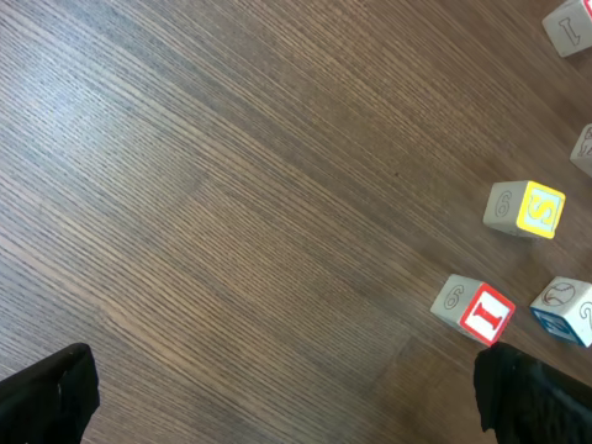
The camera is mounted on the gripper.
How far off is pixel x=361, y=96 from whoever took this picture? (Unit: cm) I'd estimate 24.9 cm.
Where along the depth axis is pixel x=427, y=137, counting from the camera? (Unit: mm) About 260 mm.
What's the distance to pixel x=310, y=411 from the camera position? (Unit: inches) Looks like 9.7 in.
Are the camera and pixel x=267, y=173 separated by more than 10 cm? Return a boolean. True
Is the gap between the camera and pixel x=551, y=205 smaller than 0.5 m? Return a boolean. True
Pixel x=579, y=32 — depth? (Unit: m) Close to 0.261 m.
